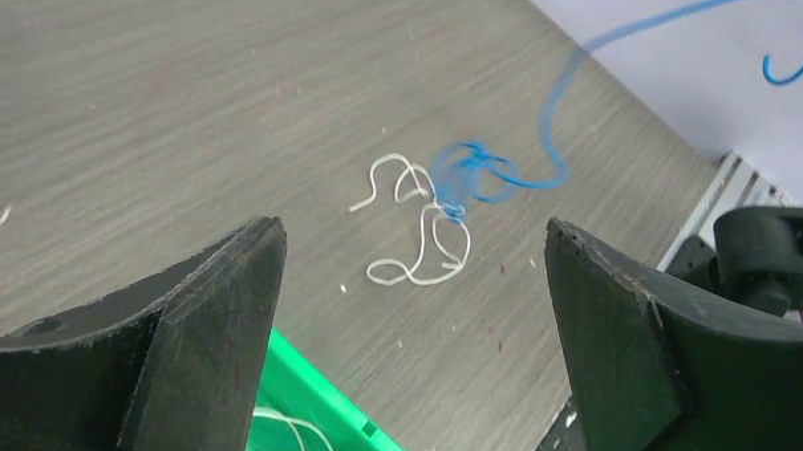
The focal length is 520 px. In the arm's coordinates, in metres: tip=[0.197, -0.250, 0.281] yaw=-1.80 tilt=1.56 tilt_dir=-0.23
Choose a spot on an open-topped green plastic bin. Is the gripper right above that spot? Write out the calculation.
Open-topped green plastic bin: at (293, 389)
Going straight down, the gripper lands at: (283, 432)
Error right in the picture ≈ -0.003 m
Error up in the picture ≈ 0.013 m
Picture right, in the arm's axes = (cos(yaw), sin(yaw)) = (cos(-1.80), sin(-1.80)) = (-0.227, -0.974)
Picture up, in the arm's axes = (-sin(yaw), cos(yaw)) = (0.974, -0.227)
Move = error right × picture right + error up × picture up = -0.003 × (-0.227, -0.974) + 0.013 × (0.974, -0.227) = (0.013, 0.000) m
Target = tip + move = (0.197, -0.250) + (0.013, 0.000) = (0.210, -0.250) m
Distance to move = √(0.013² + 0.000²) = 0.013 m
Lined up (within 0.02 m)? 0.013 < 0.02, so yes
